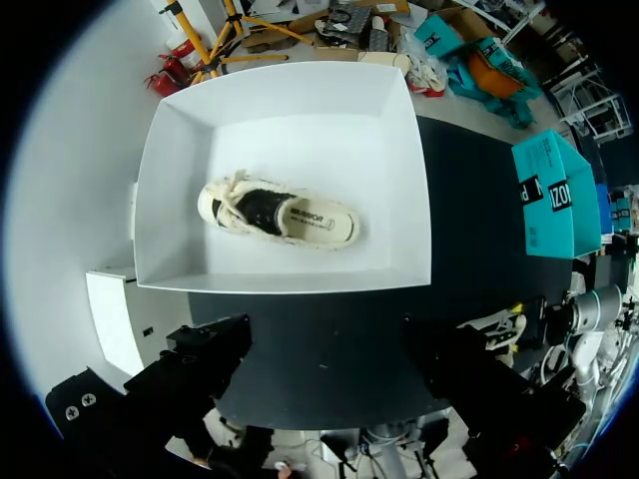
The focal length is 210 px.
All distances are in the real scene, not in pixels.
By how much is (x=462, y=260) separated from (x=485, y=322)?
16.5 centimetres

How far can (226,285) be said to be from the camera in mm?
232

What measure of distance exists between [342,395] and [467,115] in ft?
5.983

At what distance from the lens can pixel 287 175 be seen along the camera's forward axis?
1.125ft

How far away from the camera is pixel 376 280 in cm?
24.8

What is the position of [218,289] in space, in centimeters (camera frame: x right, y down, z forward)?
(-11.7, 4.9, 20.6)

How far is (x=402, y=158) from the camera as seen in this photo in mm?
260

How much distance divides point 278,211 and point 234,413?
0.478 m

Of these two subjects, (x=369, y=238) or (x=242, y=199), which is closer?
(x=242, y=199)

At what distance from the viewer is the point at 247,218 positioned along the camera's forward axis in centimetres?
27.5

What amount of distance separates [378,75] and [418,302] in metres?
0.381

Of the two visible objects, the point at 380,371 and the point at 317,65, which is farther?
the point at 380,371

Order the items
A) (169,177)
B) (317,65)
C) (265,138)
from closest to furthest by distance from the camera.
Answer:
1. (317,65)
2. (169,177)
3. (265,138)

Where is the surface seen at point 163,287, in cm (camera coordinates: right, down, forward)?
(-20.4, 5.4, 20.5)

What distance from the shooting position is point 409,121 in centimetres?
21.5

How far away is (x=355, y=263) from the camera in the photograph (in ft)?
1.133

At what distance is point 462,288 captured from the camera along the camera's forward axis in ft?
1.144

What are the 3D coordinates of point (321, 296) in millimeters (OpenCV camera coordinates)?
(-5, 87, 346)

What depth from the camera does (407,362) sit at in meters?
0.348

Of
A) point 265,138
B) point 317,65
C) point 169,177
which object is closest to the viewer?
point 317,65

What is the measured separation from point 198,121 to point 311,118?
0.738 ft

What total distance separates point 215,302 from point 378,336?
306 mm

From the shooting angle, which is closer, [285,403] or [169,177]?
[169,177]
